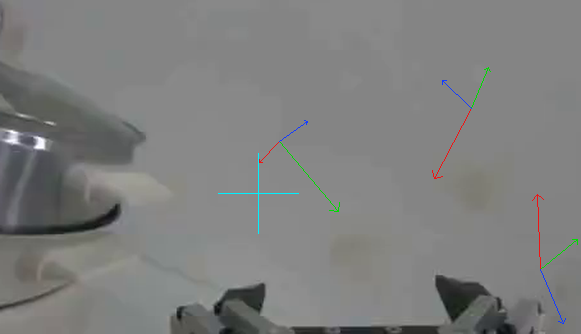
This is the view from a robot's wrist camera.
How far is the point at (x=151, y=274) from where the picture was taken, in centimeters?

65.4

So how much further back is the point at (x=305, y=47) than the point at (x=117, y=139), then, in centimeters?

34.0

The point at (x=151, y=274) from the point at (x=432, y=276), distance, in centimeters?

44.6

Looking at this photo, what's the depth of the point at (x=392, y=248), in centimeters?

66.9

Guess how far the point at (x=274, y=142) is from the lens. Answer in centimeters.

68.5

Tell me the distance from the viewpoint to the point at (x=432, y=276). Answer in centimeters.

66.5

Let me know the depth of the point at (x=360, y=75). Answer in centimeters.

66.3

